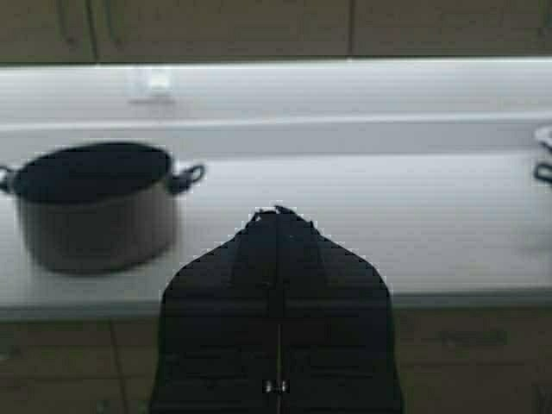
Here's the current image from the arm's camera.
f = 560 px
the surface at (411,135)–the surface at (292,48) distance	467 millimeters
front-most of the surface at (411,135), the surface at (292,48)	the surface at (292,48)
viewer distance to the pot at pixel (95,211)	775 millimeters
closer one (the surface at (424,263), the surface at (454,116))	the surface at (424,263)
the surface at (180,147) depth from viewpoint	1219 millimeters
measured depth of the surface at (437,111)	1182 millimeters
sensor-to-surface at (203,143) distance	1214 millimeters
